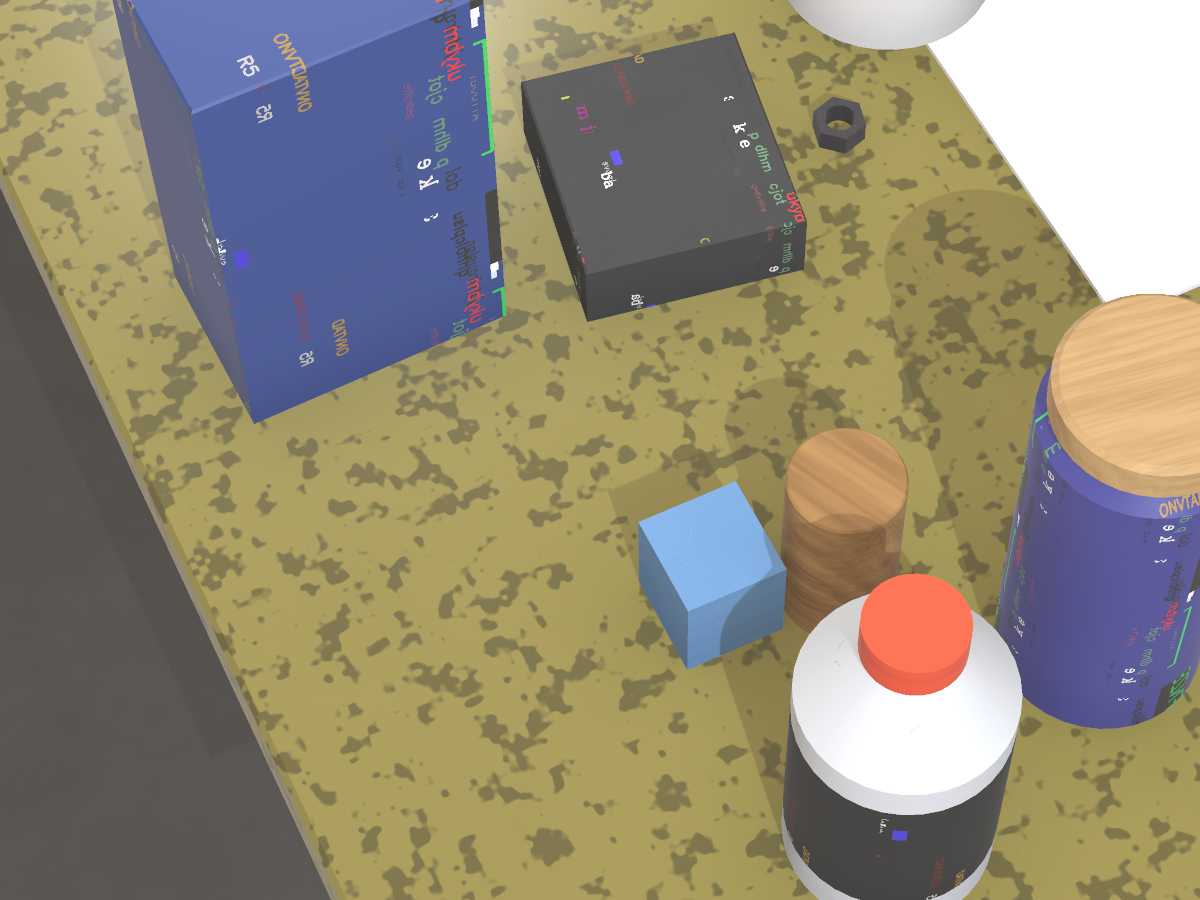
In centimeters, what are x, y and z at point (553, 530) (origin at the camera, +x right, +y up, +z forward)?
(-1.5, -2.5, 102.3)

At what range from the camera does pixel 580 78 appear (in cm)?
107.9

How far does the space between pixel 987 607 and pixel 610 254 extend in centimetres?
16.6

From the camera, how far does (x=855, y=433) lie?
3.152 feet

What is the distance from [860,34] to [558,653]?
256 mm

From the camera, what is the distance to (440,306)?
104.2 centimetres

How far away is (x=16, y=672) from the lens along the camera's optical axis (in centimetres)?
202.9

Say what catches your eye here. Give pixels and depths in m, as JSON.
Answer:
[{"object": "block", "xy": [711, 575], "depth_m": 0.971}, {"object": "bottle", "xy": [898, 745], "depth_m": 0.870}]

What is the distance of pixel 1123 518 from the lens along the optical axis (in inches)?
34.32

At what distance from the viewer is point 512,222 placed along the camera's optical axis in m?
1.085

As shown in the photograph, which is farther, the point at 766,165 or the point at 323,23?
the point at 766,165

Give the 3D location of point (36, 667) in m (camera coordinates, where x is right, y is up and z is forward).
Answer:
(-0.354, -0.137, 2.031)

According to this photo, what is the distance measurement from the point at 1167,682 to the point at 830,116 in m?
0.248

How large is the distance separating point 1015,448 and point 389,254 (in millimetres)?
210

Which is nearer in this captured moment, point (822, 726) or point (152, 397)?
point (822, 726)

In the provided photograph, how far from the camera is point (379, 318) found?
1.030 metres

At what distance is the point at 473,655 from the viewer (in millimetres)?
1001

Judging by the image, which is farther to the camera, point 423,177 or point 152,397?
point 152,397
